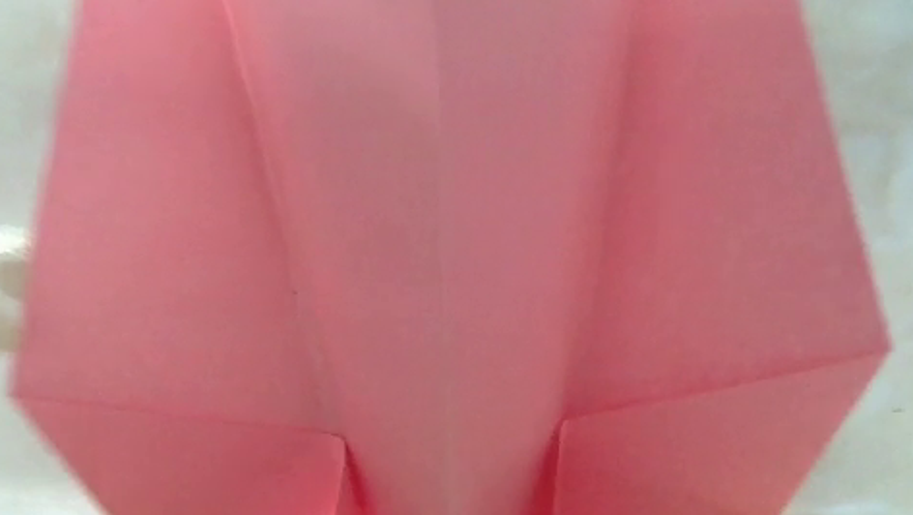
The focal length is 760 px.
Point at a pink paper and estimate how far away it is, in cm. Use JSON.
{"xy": [453, 287], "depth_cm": 12.2}
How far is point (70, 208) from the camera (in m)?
0.122
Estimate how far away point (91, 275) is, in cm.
12.3
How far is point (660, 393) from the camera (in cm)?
12.5
